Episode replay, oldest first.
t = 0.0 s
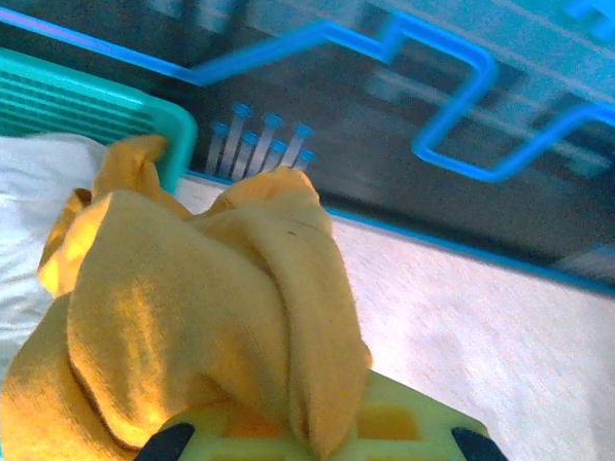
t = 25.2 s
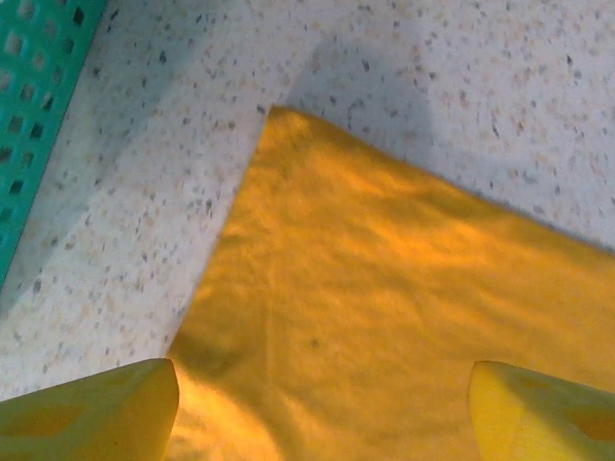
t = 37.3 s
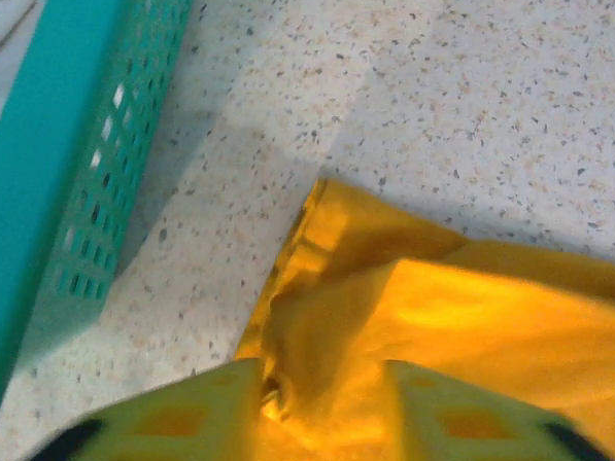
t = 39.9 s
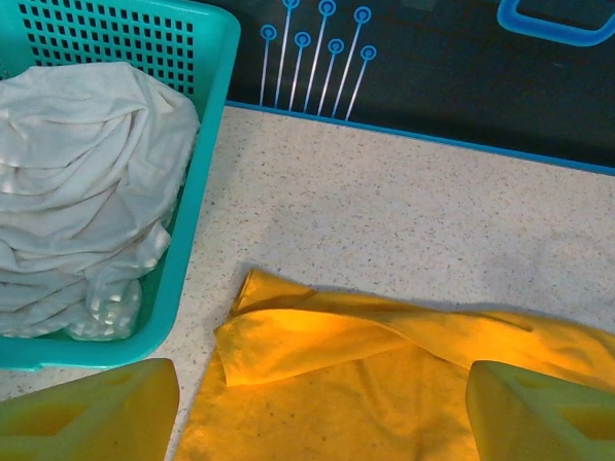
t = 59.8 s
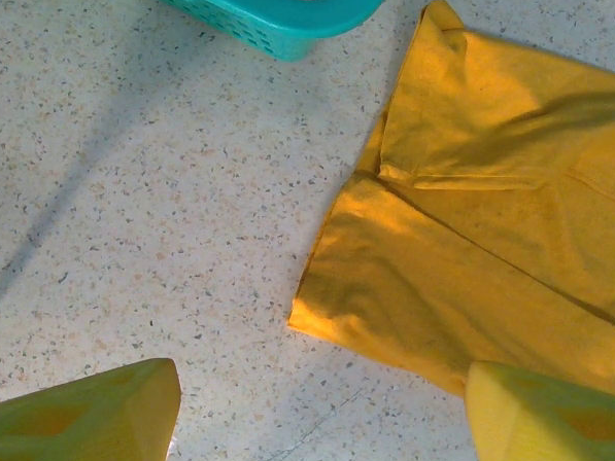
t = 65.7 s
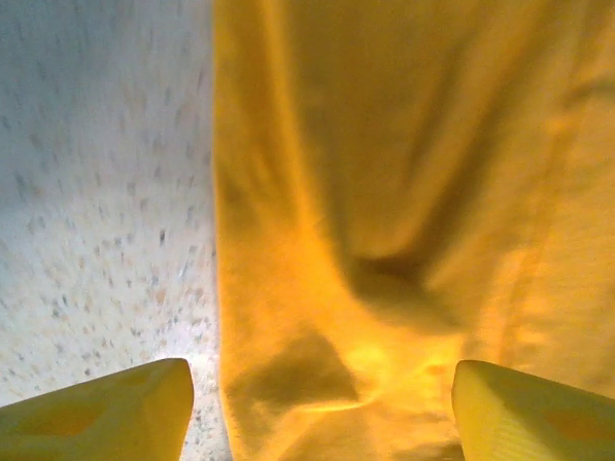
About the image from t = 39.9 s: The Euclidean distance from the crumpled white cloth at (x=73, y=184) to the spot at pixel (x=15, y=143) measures 6.0 centimeters.
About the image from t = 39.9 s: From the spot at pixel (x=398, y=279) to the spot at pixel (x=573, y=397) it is 33.0 centimeters.
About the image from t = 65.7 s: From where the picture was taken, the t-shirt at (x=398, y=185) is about 16.2 centimeters away.
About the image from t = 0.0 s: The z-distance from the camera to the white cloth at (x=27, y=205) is 40.9 centimeters.
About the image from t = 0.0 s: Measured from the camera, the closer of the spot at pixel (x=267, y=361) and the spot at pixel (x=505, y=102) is the spot at pixel (x=267, y=361).
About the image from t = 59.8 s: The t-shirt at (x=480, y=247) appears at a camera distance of 24.8 centimeters.
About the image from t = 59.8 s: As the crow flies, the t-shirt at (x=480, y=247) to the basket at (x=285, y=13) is 17.8 centimeters.
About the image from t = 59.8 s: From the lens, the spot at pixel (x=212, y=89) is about 24.9 centimeters away.
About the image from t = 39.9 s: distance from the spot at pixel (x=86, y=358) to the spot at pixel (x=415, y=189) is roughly 36.6 centimeters
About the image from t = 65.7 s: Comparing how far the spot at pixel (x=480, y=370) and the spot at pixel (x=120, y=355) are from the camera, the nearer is the spot at pixel (x=480, y=370).
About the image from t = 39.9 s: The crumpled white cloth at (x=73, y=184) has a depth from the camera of 35.0 centimeters.
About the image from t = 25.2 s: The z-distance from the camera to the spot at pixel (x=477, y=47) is 15.5 centimeters.
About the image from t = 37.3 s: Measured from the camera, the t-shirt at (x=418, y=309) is 14.9 centimeters away.
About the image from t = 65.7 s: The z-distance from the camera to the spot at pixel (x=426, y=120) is 15.9 centimeters.
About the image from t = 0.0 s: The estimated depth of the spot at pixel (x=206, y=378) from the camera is 7.7 centimeters.
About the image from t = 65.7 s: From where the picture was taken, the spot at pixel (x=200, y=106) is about 15.1 centimeters away.
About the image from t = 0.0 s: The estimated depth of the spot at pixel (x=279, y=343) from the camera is 7.4 centimeters.
